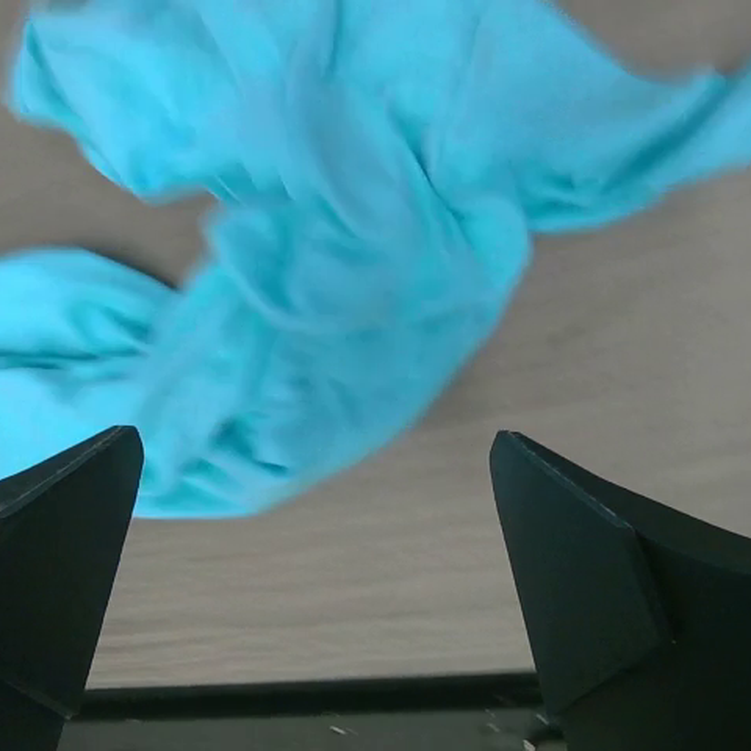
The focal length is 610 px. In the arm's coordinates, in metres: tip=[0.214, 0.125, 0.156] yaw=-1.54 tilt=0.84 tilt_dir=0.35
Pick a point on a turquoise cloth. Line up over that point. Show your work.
Turquoise cloth: at (385, 147)
Spot straight below the gripper: (407, 397)
Offset right in the image ≈ -0.013 m
Offset up in the image ≈ 0.103 m
Image right, in the arm's axes = (cos(yaw), sin(yaw)) = (cos(-1.54), sin(-1.54)) = (0.031, -1.000)
Image up, in the arm's axes = (-sin(yaw), cos(yaw)) = (1.000, 0.031)
Move = offset right * image right + offset up * image up = -0.013 * (0.031, -1.000) + 0.103 * (1.000, 0.031) = (0.103, 0.016) m
Target = tip + move = (0.214, 0.125) + (0.103, 0.016) = (0.317, 0.141) m
Length of the move = sqrt(0.103^2 + 0.016^2) = 0.104 m
Lined up to begin with (within 0.02 m)? 0.104 >= 0.02, so no
